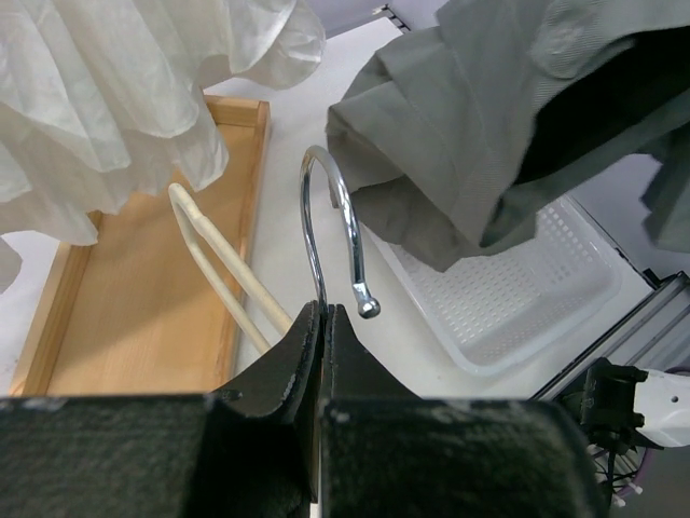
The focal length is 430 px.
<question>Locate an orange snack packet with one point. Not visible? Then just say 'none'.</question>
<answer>none</answer>
